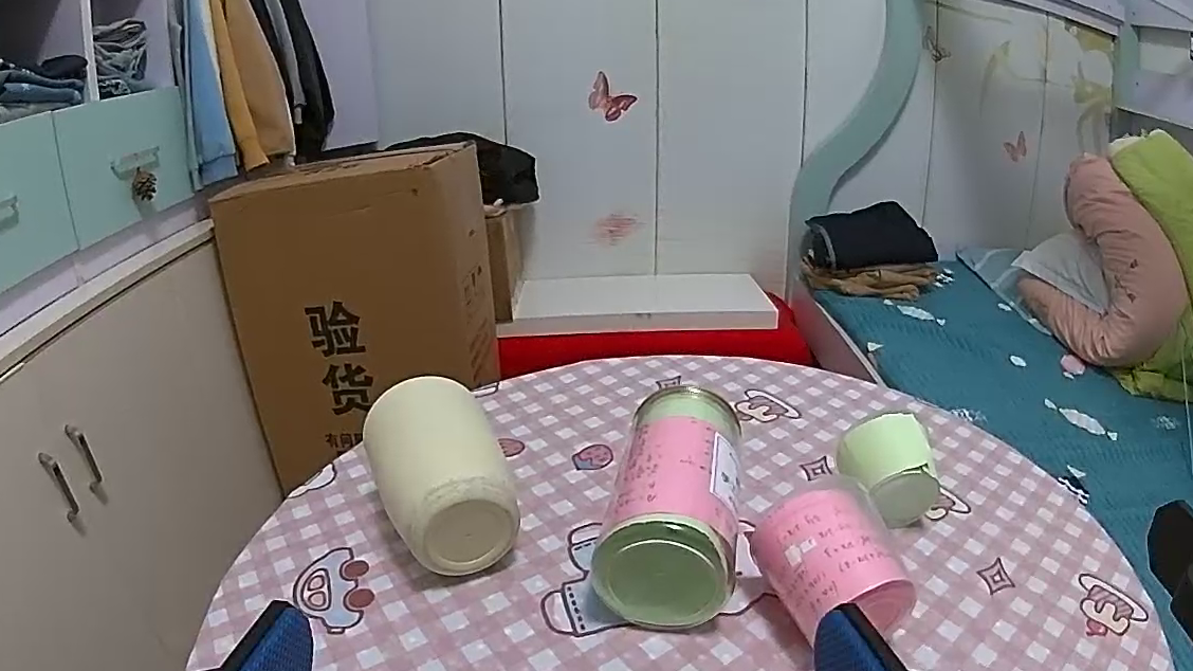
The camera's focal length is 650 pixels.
How wide do my fingers need to spread to hold the green lid located at (659,569)?
6.3 cm
How far is the cardboard box located at (353,264) from the pink cup located at (824,546)?
94.9 cm
The cardboard box located at (353,264) vs the pink cup located at (824,546), which is nearer the lens?
The pink cup
